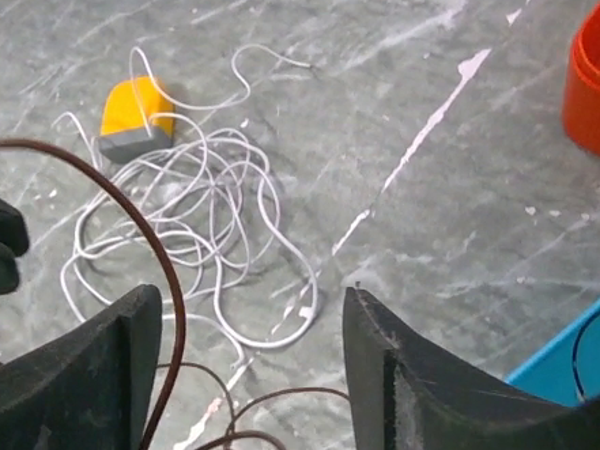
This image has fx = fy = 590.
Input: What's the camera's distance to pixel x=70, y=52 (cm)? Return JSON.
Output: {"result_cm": 44.6}
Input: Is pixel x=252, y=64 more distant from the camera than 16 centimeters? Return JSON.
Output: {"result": true}
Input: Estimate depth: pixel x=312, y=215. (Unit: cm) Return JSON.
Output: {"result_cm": 32.8}
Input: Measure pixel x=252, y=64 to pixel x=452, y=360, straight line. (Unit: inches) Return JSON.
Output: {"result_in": 12.5}
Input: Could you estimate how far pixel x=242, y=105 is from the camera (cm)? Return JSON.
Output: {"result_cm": 37.2}
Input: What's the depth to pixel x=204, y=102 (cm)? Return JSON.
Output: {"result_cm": 38.4}
